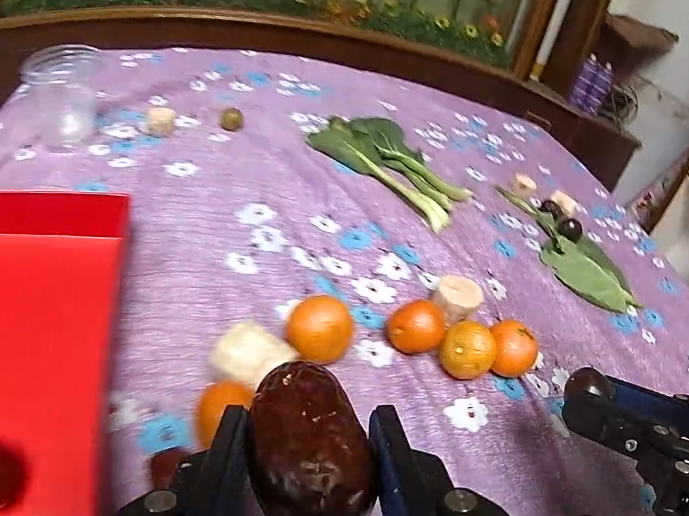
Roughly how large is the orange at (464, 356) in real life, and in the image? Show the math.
Physical size ≈ 3.2 cm
Opposite edges: (455, 376), (481, 324)
Size in the image = √((481 − 455)² + (376 − 324)²) = 58 px
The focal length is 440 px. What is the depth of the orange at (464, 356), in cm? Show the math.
Distance from the camera = focal length × physical size ÷ size in the image = 440 × 3.2 ÷ 58 = 24.3 cm
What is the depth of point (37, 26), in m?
0.903
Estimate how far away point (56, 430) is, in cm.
16.7
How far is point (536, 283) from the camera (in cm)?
33.0
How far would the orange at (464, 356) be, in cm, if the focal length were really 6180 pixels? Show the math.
Distance from the camera = focal length × physical size ÷ size in the image = 6180 × 3.2 ÷ 58 = 341.0 cm
